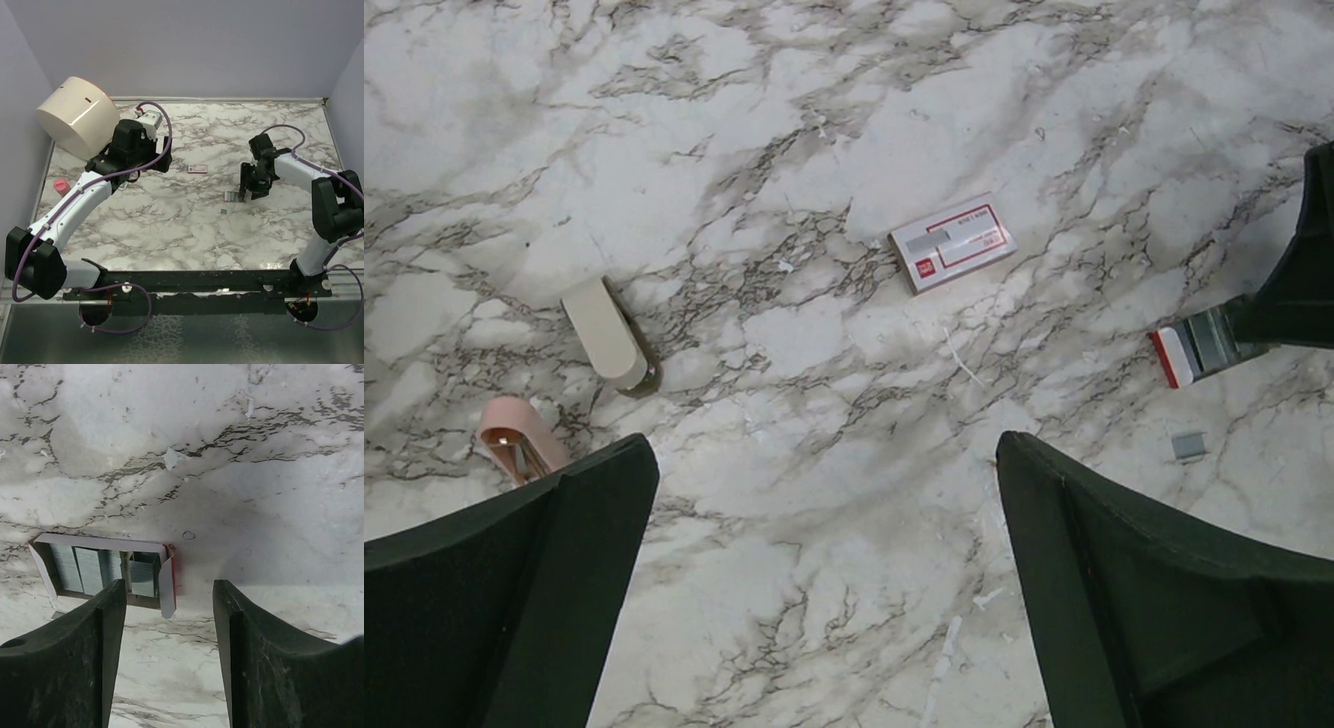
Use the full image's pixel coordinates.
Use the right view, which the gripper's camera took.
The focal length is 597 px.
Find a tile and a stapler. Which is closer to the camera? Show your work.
Tile: pixel (952, 242), depth ≈ 34.8 cm
Stapler: pixel (521, 437), depth ≈ 26.7 cm
Compare the depths: 26.7 < 34.8
Closer: stapler
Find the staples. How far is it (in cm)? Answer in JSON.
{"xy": [1185, 443], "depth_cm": 36.4}
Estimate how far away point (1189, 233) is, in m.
0.38
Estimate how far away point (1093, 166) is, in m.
0.38
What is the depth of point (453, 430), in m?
0.32
